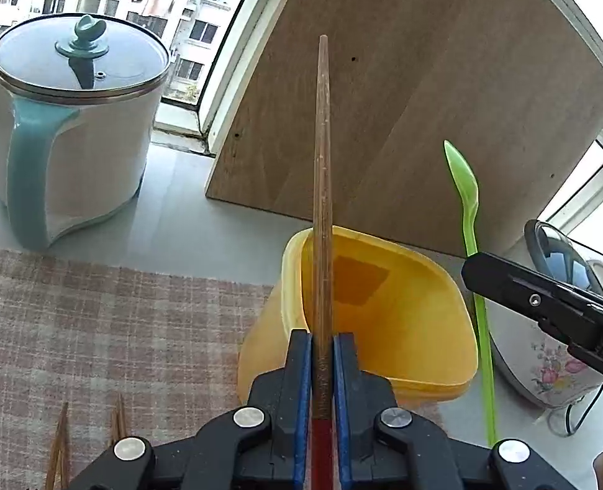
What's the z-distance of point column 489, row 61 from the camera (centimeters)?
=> That's 38.0 cm.
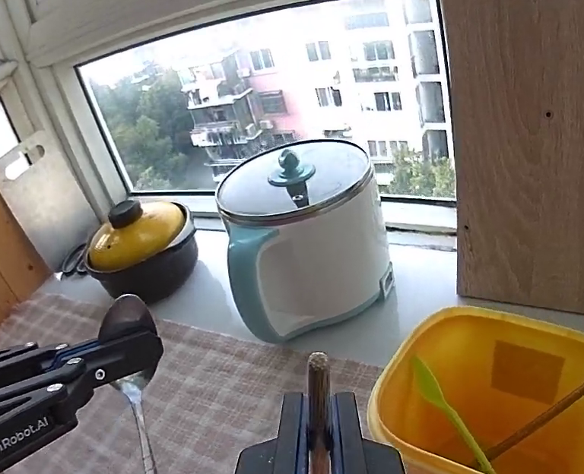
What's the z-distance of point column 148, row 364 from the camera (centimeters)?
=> That's 22.1 cm.
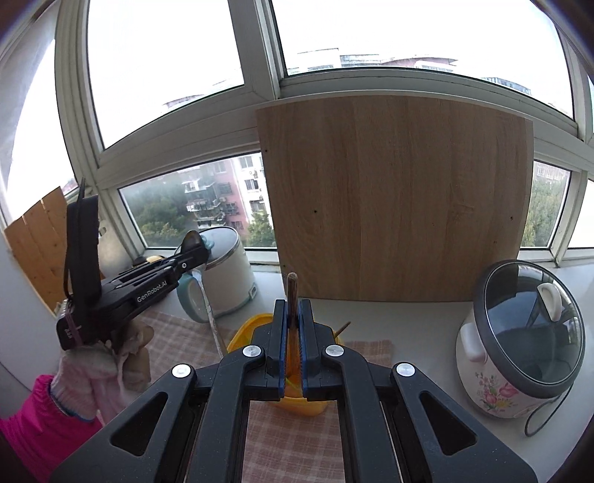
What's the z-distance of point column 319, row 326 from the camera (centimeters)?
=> That's 10.0 cm.
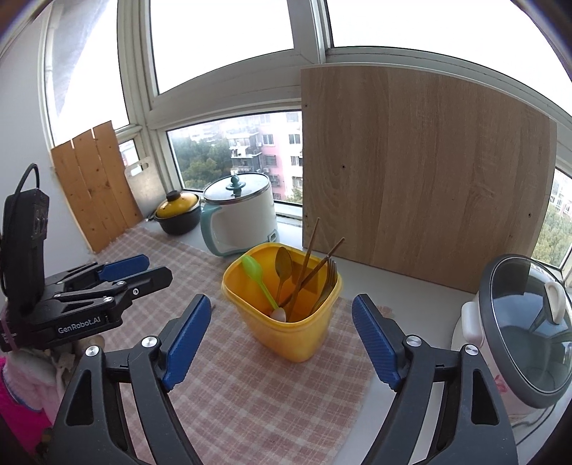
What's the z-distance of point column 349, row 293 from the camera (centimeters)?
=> That's 41.0 cm.
